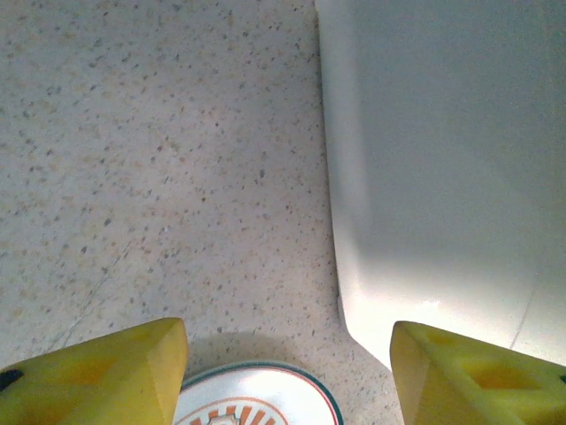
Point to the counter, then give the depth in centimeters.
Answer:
[159, 160], 19.4 centimeters

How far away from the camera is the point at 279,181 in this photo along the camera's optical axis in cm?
22.8

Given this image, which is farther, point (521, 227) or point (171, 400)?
point (521, 227)

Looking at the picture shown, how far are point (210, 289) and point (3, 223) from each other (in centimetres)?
11.2

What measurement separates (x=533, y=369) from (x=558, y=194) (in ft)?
0.252

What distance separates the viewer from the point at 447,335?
7.9 centimetres

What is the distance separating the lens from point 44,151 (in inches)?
6.69

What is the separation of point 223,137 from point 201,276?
0.086 meters

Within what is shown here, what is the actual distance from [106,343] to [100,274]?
0.426ft

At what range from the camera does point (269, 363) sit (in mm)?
222

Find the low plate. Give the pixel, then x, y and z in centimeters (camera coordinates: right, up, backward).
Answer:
[256, 400], at (-1.9, -13.0, -23.5)

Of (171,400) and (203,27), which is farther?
(203,27)

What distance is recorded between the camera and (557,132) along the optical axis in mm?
112

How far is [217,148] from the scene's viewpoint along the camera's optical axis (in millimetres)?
208

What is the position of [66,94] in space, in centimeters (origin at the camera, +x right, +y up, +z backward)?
(-10.9, 5.9, -17.1)

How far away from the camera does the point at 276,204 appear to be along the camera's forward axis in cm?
22.9

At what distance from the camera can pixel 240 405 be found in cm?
23.2

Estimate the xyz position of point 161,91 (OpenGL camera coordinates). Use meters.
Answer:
(-0.068, 0.067, -0.190)

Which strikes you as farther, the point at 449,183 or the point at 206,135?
the point at 206,135
